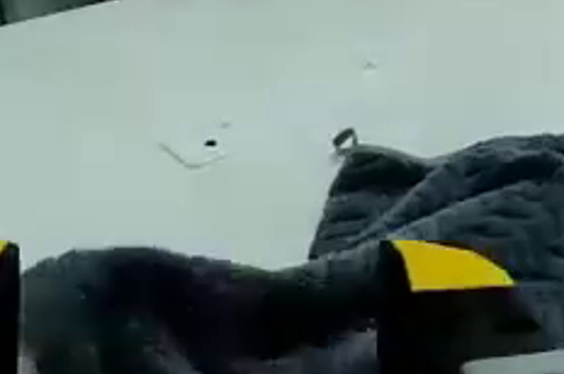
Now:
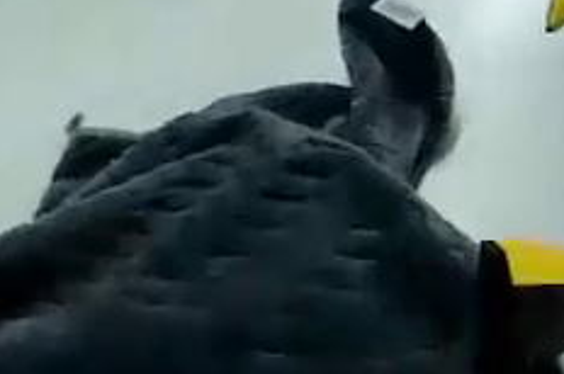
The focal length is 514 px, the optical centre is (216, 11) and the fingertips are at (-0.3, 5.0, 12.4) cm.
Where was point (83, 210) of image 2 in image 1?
[429, 227]
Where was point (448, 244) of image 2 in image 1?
out of view
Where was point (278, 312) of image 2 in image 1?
out of view
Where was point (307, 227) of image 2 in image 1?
out of view
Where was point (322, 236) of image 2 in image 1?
out of view
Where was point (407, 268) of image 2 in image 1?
out of view
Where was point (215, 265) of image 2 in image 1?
[538, 289]
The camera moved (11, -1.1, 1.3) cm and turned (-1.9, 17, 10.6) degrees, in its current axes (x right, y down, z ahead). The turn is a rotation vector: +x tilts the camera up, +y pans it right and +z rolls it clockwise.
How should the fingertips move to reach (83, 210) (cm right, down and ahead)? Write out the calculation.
Same point in image 1: (429, 227)
Lens distortion: too large to triangulate
Estimated depth ≈ 21.7 cm
Right of the camera ≈ -6.1 cm
Down from the camera ≈ 9.1 cm
From the fingertips = (right, down, depth) - fingertips = (-6.1, 9.1, 21.7) - (-0.3, 5.0, 12.4) = (-5.8, 4.1, 9.3) cm
If I closed now, would that point be between the fingertips? no
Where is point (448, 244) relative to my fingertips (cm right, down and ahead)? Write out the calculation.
Same point in image 1: out of view, so can't triangulate
Estimated depth ≈ 19.6 cm
Right of the camera ≈ 10.4 cm
Down from the camera ≈ 10.4 cm
From the fingertips = (right, down, depth) - fingertips = (10.4, 10.4, 19.6) - (-0.3, 5.0, 12.4) = (10.7, 5.4, 7.2) cm
If I closed now, would that point be between the fingertips? no
